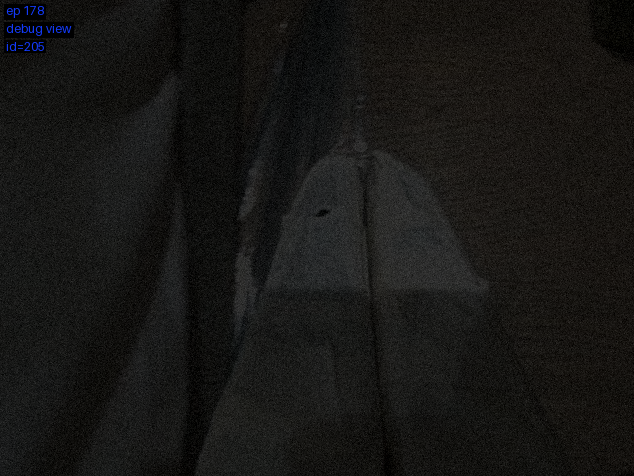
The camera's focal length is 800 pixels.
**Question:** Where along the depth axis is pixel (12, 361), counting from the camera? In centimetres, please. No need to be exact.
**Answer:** 16

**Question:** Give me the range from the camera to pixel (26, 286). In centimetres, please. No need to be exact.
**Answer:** 17

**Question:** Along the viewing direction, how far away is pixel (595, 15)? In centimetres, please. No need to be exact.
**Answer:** 67

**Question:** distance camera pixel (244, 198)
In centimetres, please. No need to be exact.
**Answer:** 62

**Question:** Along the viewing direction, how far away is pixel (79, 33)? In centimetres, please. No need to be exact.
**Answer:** 21

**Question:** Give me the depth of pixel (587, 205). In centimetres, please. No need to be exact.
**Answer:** 66

